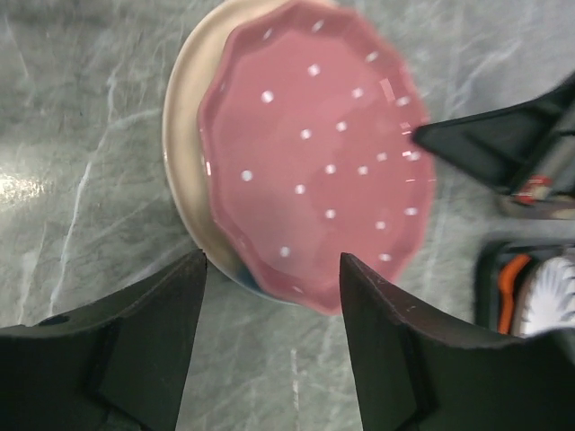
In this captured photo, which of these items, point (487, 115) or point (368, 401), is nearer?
point (368, 401)

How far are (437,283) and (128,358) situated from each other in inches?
12.52

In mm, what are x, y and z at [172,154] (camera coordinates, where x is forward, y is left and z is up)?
(196, 64, 35)

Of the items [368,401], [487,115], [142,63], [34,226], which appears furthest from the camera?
[487,115]

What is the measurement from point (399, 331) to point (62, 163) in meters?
0.171

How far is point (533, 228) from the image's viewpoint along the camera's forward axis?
0.452m

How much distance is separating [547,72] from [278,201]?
49.0 centimetres

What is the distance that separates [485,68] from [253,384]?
40.1 centimetres

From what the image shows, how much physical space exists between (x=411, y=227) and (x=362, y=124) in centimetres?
8.8

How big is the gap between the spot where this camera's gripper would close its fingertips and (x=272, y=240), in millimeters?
62

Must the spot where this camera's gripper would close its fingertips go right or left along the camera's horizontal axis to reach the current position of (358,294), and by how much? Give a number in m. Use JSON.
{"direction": "right", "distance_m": 0.029}

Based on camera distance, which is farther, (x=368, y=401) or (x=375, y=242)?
(x=375, y=242)

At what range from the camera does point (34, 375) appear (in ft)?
0.174

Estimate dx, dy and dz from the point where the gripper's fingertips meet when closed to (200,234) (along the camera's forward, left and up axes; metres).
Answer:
(0.056, 0.044, 0.008)

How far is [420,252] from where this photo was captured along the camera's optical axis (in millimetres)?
322

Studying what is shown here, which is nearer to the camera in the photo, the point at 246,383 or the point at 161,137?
the point at 161,137

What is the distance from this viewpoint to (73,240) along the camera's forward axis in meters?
0.171

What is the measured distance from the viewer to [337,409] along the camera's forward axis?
0.267 meters

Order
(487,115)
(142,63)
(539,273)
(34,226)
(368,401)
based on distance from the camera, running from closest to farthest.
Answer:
(368,401)
(34,226)
(142,63)
(487,115)
(539,273)

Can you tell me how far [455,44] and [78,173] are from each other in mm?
366

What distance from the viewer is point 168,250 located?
0.645 ft

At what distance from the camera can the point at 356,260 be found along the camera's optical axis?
0.429 ft

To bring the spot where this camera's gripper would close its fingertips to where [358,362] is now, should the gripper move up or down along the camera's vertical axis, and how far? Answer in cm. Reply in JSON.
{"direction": "down", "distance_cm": 2.8}

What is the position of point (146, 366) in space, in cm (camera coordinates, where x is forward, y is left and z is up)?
(8.9, 3.5, -3.8)

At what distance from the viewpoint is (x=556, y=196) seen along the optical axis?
225 mm

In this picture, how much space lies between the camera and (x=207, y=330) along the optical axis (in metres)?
0.209

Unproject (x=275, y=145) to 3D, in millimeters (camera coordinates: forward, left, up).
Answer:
(213, 7, 44)
